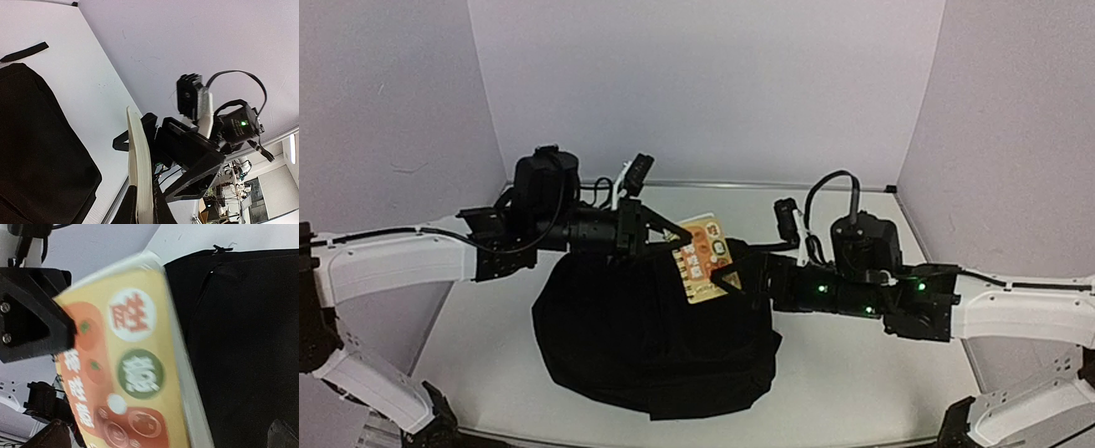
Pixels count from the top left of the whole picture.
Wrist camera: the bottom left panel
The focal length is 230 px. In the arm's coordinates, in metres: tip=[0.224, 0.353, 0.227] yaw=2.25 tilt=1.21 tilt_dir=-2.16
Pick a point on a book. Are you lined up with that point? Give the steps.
Book: at (132, 386)
Spot straight below the gripper: (178, 434)
Offset right in the image ≈ -0.003 m
Offset up in the image ≈ 0.017 m
Image right, in the arm's axes = (cos(yaw), sin(yaw)) = (cos(2.25), sin(2.25)) = (-0.628, 0.778)
Image up, in the arm's axes = (-sin(yaw), cos(yaw)) = (-0.778, -0.628)
Move = offset right × image right + offset up × image up = -0.003 × (-0.628, 0.778) + 0.017 × (-0.778, -0.628) = (-0.011, -0.013) m
New position = tip + move = (0.224, 0.353) + (-0.011, -0.013) = (0.213, 0.340) m
Distance to move = √((-0.011)² + (-0.013)²) = 0.017 m
Lined up (within 0.02 m)? 0.017 < 0.02, so yes
